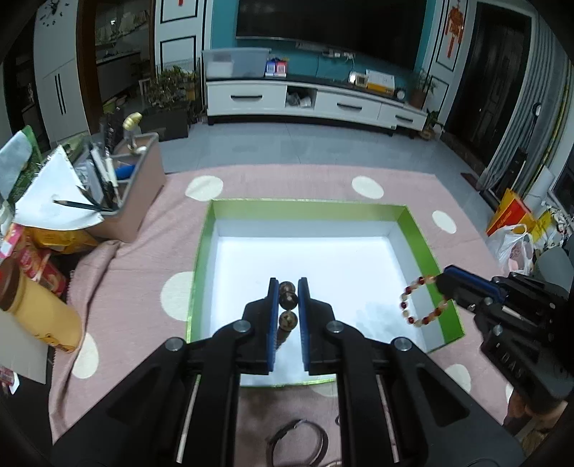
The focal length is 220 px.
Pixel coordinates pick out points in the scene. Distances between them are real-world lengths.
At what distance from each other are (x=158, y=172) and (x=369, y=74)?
6.850 feet

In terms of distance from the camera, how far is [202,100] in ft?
4.915

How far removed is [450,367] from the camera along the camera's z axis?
19.5cm

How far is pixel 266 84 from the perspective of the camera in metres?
1.369

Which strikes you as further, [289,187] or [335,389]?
[289,187]

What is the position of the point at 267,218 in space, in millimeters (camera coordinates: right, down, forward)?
(-26, -11, 287)

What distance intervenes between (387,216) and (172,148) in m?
1.464

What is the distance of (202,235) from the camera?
21.9cm

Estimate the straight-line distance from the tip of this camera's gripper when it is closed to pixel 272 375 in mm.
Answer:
138

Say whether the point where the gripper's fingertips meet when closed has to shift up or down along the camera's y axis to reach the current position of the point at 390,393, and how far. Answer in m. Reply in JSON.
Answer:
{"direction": "down", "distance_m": 0.018}

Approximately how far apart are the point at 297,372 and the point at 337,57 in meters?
2.136

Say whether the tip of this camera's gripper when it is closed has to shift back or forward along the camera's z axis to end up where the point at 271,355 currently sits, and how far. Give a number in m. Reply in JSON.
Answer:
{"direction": "back", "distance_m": 0.066}

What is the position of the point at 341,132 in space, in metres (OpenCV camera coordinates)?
(0.460, -0.800, 1.703)

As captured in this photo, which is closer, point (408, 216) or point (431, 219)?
point (408, 216)

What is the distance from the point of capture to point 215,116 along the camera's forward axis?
1521mm

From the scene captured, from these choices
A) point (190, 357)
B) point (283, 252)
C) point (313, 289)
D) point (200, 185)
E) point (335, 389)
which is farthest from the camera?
point (200, 185)

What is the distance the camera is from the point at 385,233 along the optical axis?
1.091 ft

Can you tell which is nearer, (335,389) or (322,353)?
(322,353)

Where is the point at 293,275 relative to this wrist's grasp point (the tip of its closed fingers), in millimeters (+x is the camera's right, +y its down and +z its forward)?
(10, 27, 151)

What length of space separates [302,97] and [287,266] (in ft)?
5.640

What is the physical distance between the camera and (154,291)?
0.240 m

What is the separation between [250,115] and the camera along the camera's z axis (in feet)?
5.175

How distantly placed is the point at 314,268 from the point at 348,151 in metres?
1.397

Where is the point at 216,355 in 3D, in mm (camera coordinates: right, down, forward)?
(-22, 40, 58)

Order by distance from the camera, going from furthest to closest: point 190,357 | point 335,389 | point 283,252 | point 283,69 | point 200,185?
point 283,69
point 200,185
point 283,252
point 335,389
point 190,357

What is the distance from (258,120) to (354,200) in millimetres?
1512

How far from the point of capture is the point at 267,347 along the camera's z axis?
0.220 feet
